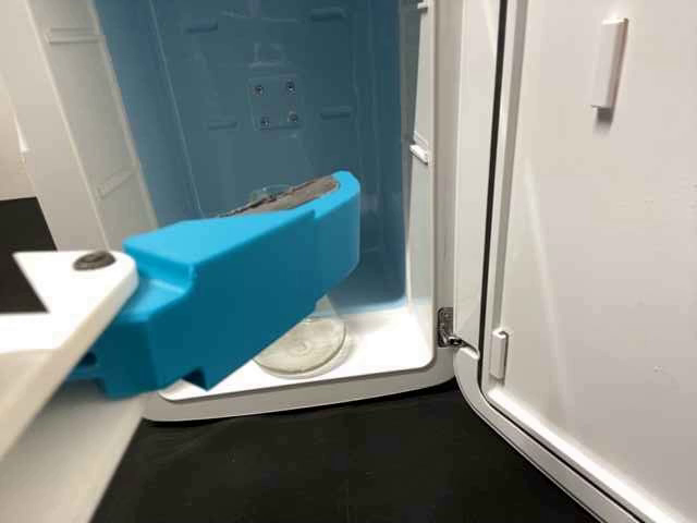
the spot at (323, 381) distance from lens:
358mm
distant one of the spot at (389, 381), the spot at (450, 65):
the spot at (389, 381)
the spot at (491, 380) depth value:
312mm
3D distance between the spot at (323, 381) and the spot at (451, 314):
108mm
sensor-to-spot at (463, 312) distance:
319mm
dist the spot at (450, 65) to the spot at (101, 216):
245mm
